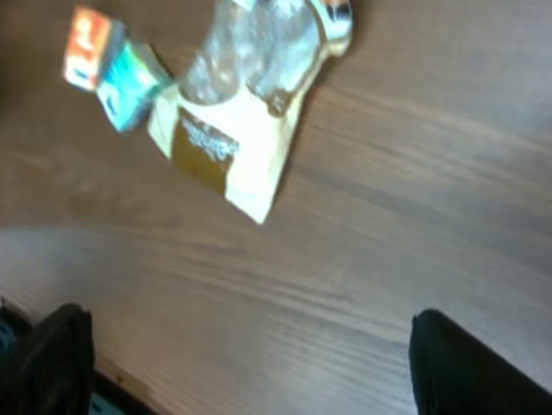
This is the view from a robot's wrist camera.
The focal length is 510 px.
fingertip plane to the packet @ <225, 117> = 0.322 m
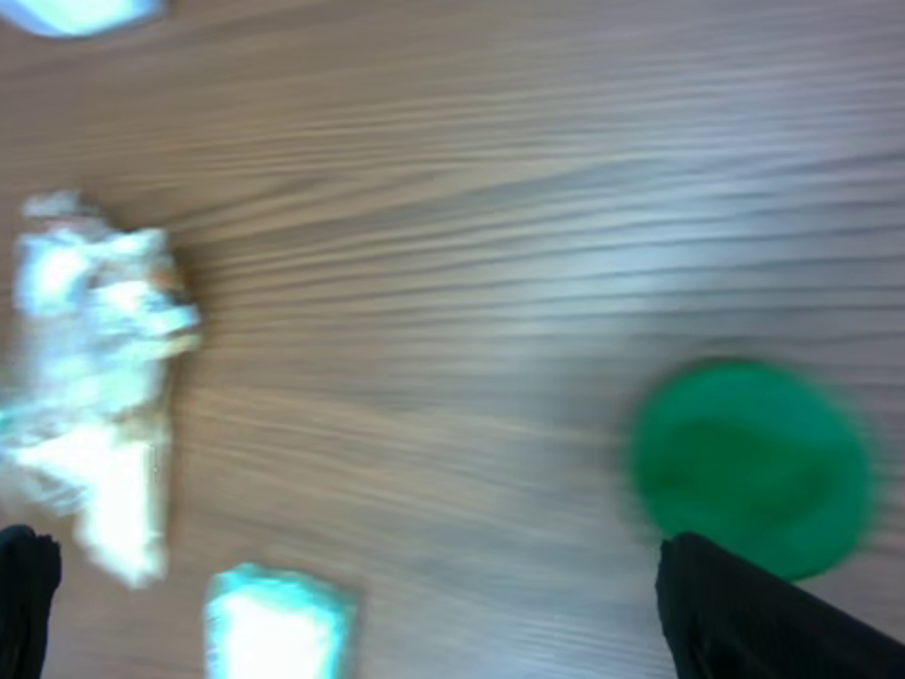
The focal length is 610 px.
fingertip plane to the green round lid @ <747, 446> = 0.134 m
